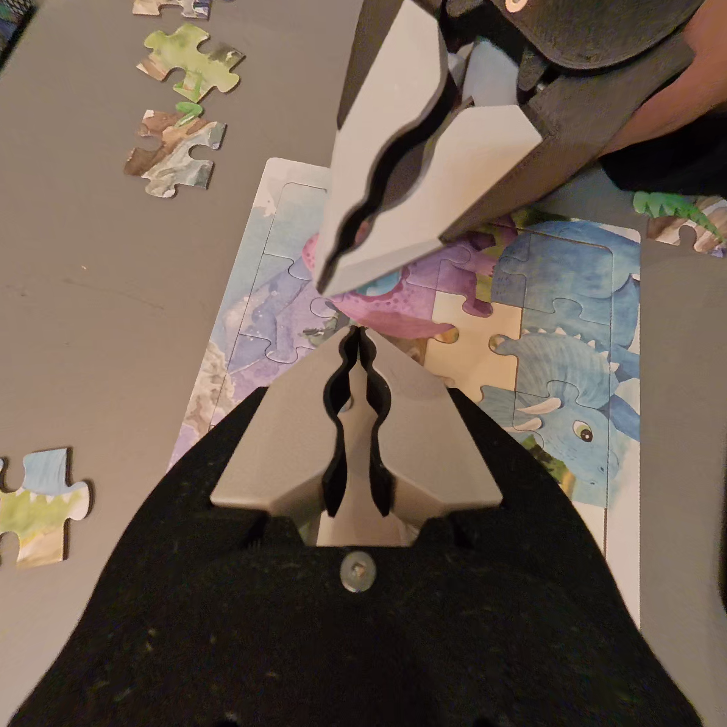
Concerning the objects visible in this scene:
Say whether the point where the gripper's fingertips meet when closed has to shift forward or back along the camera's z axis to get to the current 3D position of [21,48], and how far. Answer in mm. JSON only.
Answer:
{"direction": "forward", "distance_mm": 31}

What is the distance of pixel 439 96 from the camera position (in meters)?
0.100

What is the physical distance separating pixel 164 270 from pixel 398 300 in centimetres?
12.2

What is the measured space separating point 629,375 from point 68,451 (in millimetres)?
273

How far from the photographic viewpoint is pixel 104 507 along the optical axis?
134mm

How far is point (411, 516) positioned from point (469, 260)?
0.141 m

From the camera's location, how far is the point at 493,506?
0.211 ft

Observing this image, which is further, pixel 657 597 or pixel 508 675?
pixel 657 597

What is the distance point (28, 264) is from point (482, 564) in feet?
0.767

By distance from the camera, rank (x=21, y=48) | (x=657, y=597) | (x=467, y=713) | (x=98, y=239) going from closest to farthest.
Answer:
(x=467, y=713) → (x=657, y=597) → (x=98, y=239) → (x=21, y=48)

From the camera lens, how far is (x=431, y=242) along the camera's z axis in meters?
0.116

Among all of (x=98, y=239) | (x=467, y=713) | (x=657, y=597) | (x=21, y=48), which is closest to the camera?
(x=467, y=713)

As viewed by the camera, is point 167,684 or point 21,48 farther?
point 21,48

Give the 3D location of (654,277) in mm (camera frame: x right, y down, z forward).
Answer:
(161, -48, 169)

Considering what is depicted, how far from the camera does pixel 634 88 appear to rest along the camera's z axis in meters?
0.082

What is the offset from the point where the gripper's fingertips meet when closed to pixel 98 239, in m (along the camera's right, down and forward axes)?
(-0.139, -0.051, 0.008)

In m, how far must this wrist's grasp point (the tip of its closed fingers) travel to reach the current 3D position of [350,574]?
0.113

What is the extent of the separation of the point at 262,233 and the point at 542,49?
0.133 m

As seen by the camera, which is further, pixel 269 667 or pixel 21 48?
pixel 21 48

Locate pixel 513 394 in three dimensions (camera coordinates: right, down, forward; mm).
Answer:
(75, 16, 152)

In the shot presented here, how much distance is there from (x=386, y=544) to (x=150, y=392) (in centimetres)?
13.0

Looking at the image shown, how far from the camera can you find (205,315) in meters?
0.154

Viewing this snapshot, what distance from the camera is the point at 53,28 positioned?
0.617 feet

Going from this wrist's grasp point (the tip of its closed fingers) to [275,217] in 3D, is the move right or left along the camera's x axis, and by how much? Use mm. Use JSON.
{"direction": "left", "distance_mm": 49}

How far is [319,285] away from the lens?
15.0cm

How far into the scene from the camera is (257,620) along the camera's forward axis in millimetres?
45

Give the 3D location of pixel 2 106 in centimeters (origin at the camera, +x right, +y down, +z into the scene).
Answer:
(-20.7, -14.7, 17.5)
